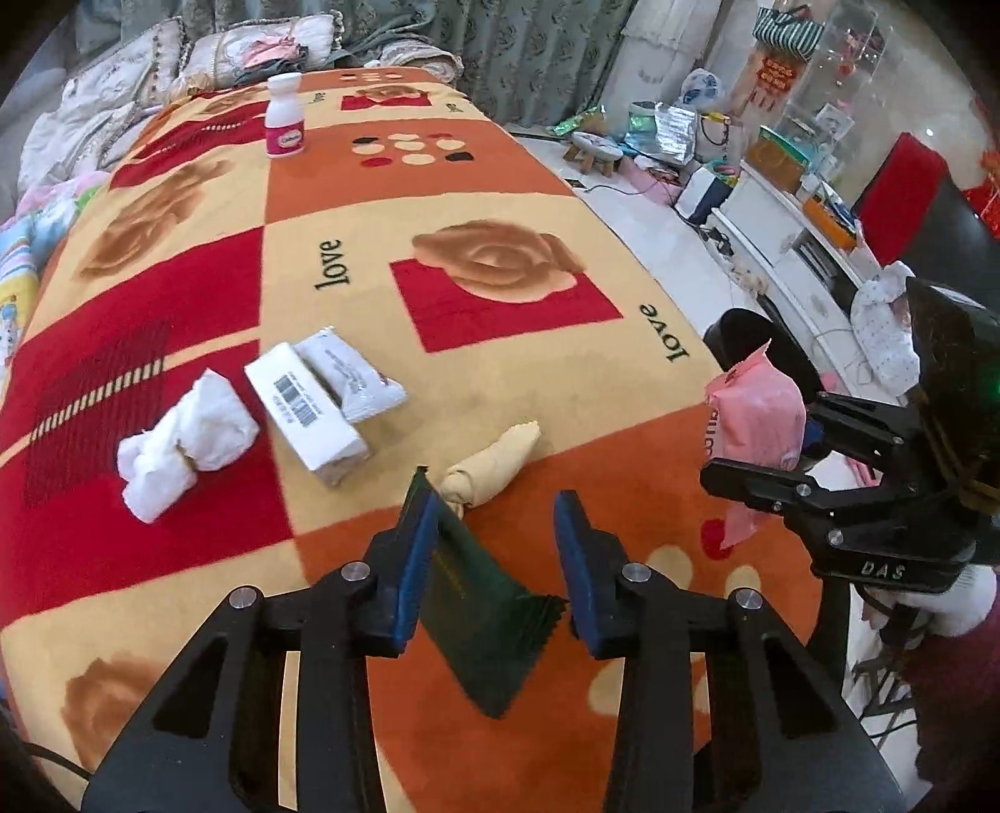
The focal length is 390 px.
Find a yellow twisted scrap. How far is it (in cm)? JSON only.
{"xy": [494, 466], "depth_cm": 18.0}
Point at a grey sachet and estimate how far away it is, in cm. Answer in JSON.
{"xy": [350, 376], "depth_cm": 17.2}
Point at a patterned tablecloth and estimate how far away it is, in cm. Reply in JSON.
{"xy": [500, 301], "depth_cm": 26.3}
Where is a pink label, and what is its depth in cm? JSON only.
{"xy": [285, 133], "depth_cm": 30.9}
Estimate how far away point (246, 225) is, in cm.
25.8
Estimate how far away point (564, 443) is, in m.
0.215
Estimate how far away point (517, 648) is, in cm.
9.5
